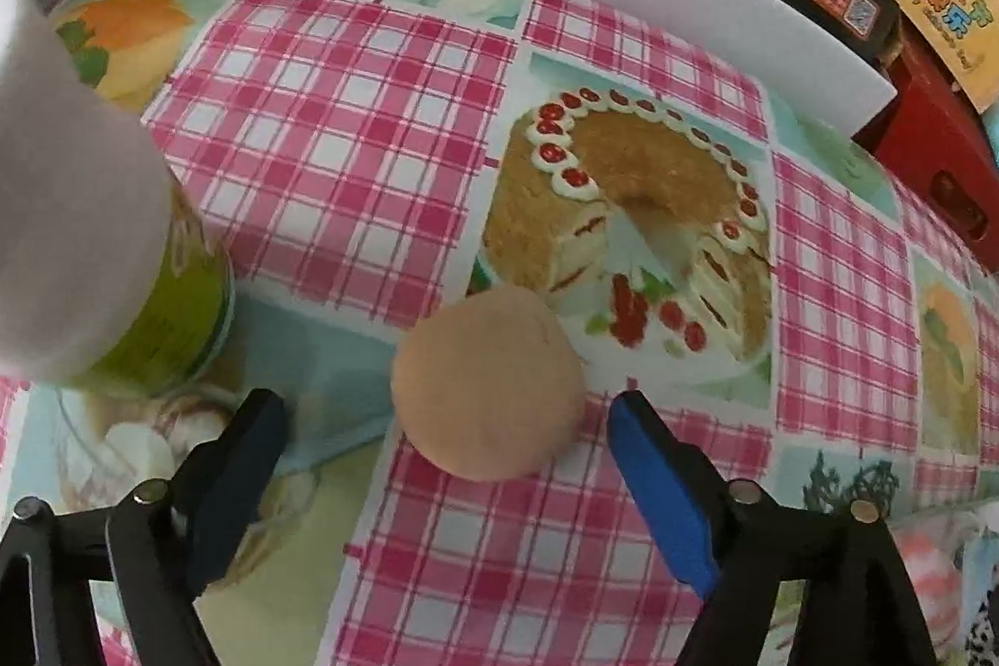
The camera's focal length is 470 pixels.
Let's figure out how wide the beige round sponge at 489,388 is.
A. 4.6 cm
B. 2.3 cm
A
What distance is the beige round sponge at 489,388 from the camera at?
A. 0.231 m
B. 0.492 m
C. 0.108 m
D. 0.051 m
C
